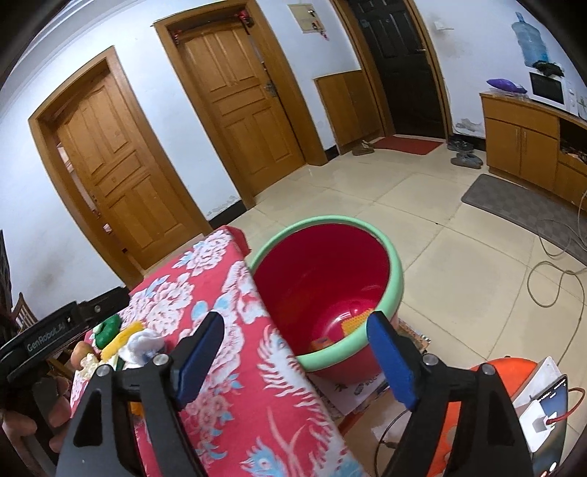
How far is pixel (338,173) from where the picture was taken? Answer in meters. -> approximately 1.88 m
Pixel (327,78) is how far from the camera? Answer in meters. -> approximately 1.73 m
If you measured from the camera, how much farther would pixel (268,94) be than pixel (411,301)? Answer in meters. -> approximately 1.08 m
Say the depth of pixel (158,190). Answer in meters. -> approximately 1.68 m
